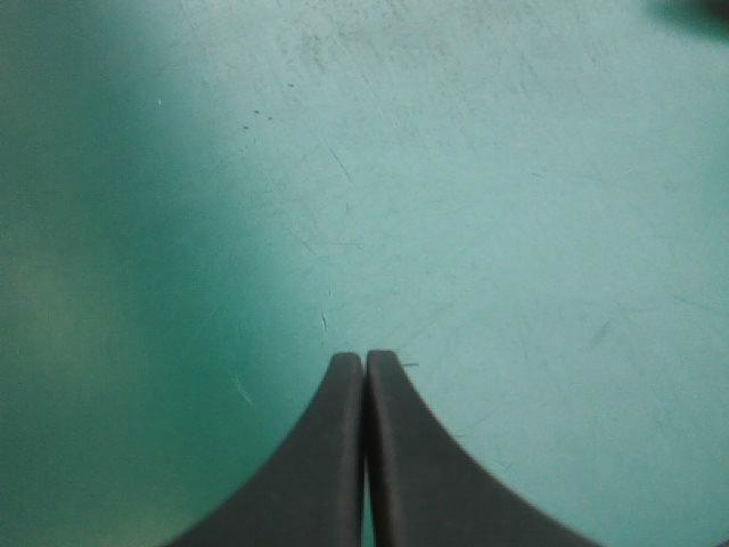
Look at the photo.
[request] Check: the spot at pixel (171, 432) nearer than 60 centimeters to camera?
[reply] yes
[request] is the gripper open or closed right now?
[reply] closed, or very nearly
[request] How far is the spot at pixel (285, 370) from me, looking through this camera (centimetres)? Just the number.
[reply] 28.5
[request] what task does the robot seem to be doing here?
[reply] can't tell, it's not holding anything visible
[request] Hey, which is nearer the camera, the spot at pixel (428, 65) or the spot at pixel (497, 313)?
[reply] spot at pixel (497, 313)
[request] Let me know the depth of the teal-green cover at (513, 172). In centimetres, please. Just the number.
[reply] 33.2
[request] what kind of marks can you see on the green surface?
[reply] it has thin dark scratches and a few small dark specks scattered over it.
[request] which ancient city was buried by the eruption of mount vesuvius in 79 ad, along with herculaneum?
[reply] pompeii was buried in that eruption.
